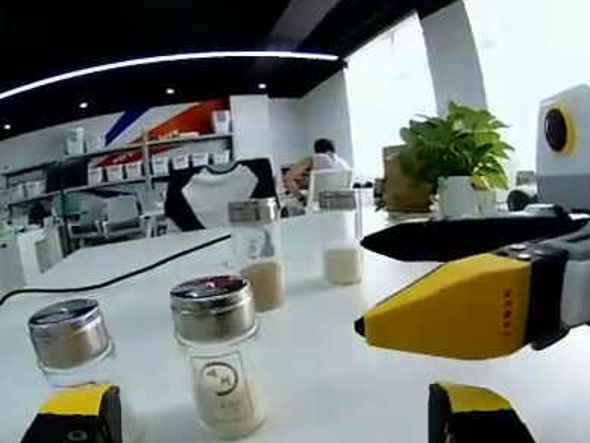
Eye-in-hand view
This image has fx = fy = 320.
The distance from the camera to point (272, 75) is 494 centimetres.
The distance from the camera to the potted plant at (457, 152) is 84 centimetres.
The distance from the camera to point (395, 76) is 331 centimetres.
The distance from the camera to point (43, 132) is 393 centimetres.
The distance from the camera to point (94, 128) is 437 centimetres.
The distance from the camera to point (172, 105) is 480 centimetres.
